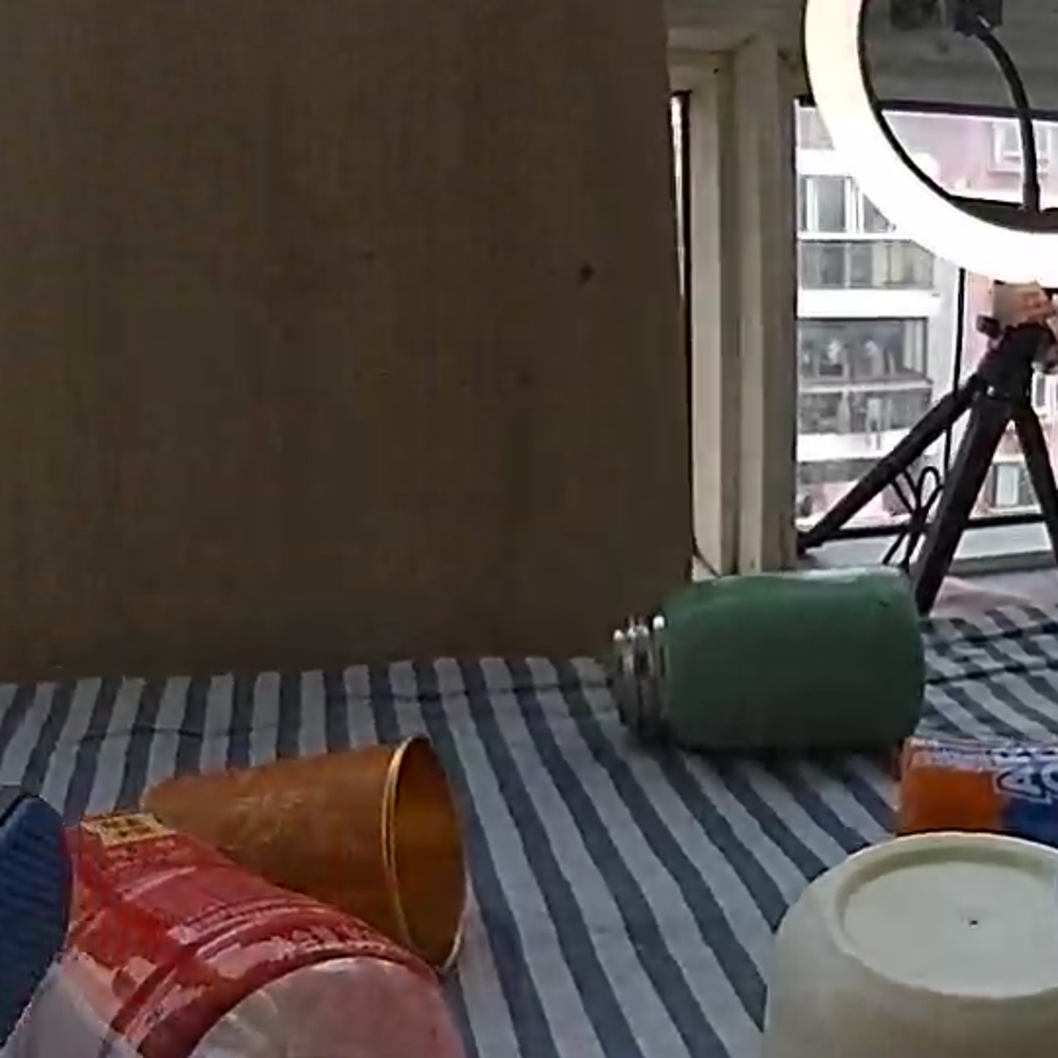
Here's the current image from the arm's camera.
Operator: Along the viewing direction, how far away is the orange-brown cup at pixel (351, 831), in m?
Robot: approximately 0.310 m
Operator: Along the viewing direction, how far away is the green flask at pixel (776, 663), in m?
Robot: approximately 0.470 m
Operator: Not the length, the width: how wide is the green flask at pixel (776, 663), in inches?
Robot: approximately 2.8 in
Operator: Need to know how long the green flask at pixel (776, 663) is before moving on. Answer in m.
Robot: approximately 0.126 m
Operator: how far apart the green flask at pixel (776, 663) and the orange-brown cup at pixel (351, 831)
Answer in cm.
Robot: approximately 21.4 cm
